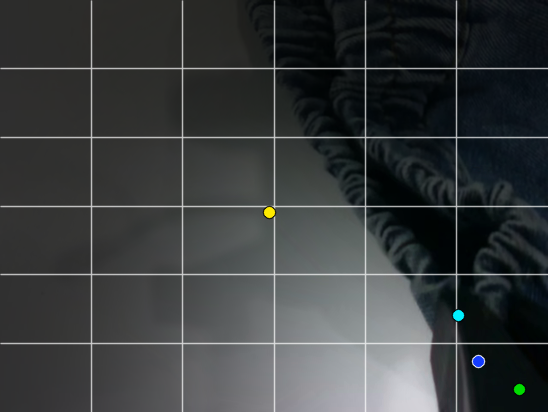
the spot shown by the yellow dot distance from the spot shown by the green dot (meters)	0.166
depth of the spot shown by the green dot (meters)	0.084
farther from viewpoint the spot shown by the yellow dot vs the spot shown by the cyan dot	spot shown by the yellow dot
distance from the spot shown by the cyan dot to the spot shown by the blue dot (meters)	0.018
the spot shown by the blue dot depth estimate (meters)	0.093
